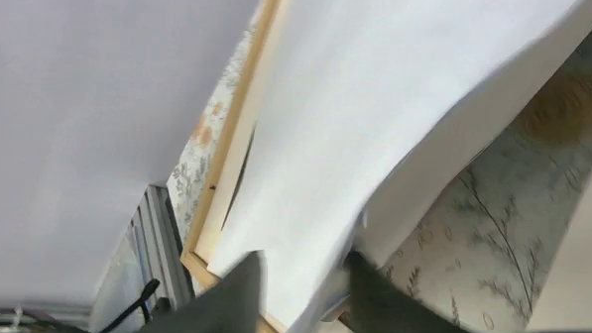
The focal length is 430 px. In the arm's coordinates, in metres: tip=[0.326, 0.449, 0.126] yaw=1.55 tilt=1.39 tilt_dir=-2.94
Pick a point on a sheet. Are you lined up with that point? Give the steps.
Sheet: pixel (403, 35)
Where the gripper would land if lowered straight down: (477, 302)
Error right in the picture: about -0.019 m
Error up in the picture: about 0.189 m
Picture right, in the arm's axes = (cos(yaw), sin(yaw)) = (cos(1.55), sin(1.55)) = (0.021, 1.000)
Picture up, in the arm's axes = (-sin(yaw), cos(yaw)) = (-1.000, 0.021)
Move = error right * picture right + error up * picture up = -0.019 * (0.021, 1.000) + 0.189 * (-1.000, 0.021) = (-0.189, -0.015) m
Target = tip + move = (0.326, 0.449) + (-0.189, -0.015) = (0.137, 0.434) m
Distance to move = sqrt((-0.189)^2 + (-0.015)^2) = 0.190 m
Lined up (within 0.02 m)? 0.190 >= 0.02, so no
